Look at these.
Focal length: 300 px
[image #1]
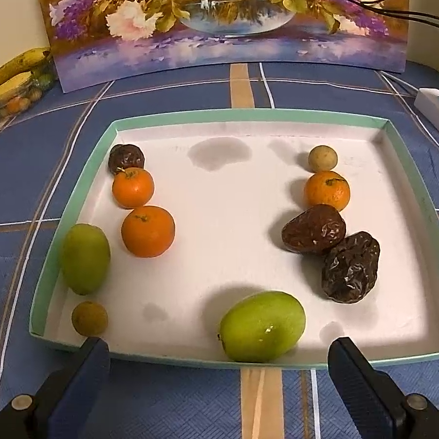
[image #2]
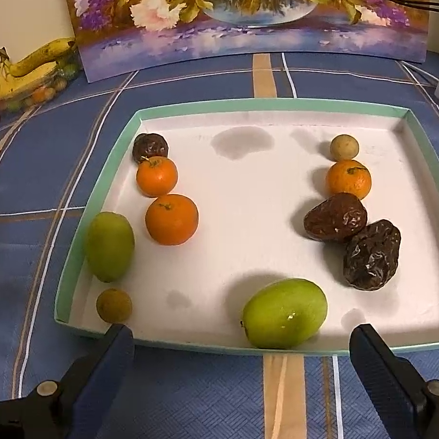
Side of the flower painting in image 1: left.
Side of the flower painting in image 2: left.
